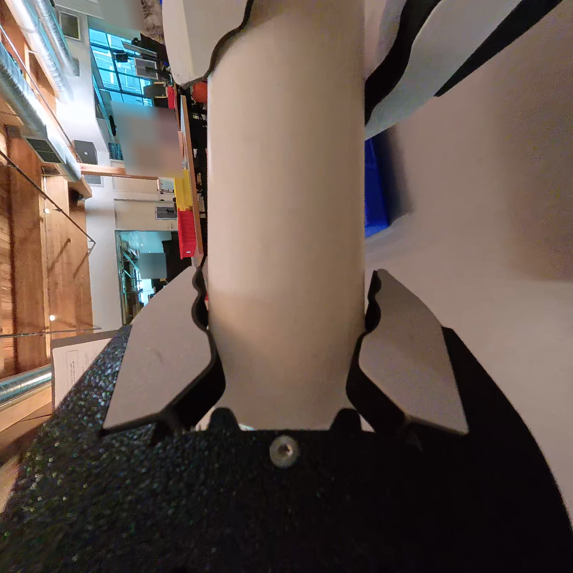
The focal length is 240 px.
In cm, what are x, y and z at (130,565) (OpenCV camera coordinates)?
(-2.4, 4.2, 3.6)

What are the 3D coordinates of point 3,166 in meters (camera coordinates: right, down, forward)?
(-4.802, -2.026, 4.074)

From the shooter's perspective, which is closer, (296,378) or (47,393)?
(296,378)

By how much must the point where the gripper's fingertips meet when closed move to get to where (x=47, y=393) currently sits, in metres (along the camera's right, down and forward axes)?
(-3.720, 1.670, 3.596)

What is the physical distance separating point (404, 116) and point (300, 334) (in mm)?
118

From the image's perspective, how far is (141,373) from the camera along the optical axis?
6.8 cm

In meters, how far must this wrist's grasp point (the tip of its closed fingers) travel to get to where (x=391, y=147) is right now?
0.217

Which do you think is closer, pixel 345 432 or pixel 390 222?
pixel 345 432

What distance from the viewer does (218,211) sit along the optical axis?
89 millimetres

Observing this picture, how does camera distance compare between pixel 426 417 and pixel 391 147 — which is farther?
pixel 391 147

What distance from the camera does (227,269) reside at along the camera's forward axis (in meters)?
0.087

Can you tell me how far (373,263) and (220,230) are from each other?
0.822 feet

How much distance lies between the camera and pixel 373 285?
111 millimetres

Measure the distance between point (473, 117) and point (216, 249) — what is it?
23.4cm

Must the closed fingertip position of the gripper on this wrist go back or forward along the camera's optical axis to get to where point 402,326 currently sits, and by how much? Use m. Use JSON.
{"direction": "back", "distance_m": 0.058}

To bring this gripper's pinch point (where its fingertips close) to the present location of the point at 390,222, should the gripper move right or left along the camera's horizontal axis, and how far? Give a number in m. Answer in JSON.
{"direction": "right", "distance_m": 0.118}

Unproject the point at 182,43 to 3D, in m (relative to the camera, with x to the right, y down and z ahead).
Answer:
(-0.037, -0.086, 0.085)

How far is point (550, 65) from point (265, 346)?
0.800ft

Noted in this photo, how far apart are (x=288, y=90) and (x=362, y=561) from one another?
0.116 metres

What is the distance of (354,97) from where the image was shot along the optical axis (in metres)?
0.089

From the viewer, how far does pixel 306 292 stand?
0.081m

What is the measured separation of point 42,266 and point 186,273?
6083 millimetres

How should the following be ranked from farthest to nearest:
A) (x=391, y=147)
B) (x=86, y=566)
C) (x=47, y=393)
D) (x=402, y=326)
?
(x=47, y=393) > (x=391, y=147) > (x=402, y=326) > (x=86, y=566)

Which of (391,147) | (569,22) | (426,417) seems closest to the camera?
(426,417)

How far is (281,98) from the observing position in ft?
0.262

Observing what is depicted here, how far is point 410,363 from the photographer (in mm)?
72

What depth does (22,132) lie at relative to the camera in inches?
147.83
